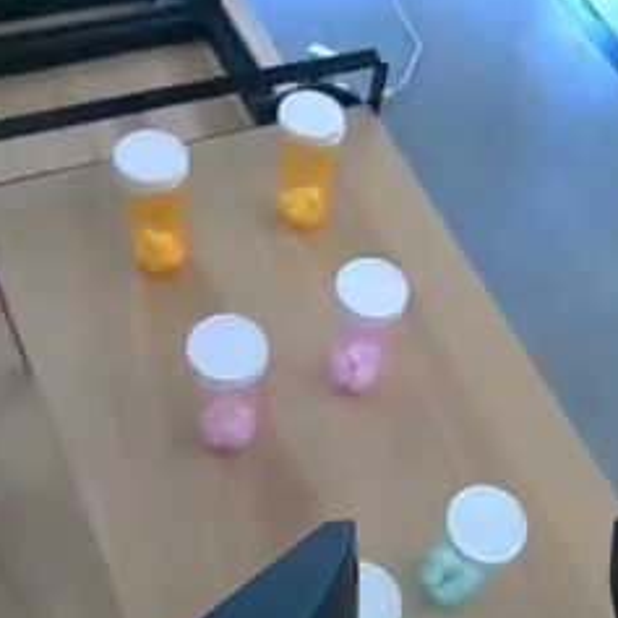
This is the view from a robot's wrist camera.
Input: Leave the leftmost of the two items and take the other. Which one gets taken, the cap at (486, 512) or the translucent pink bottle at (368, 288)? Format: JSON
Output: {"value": "the cap"}
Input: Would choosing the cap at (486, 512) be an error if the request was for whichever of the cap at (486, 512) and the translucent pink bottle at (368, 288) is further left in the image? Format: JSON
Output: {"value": "yes"}
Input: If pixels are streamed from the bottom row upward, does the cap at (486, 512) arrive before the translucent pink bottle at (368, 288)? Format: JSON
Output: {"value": "yes"}
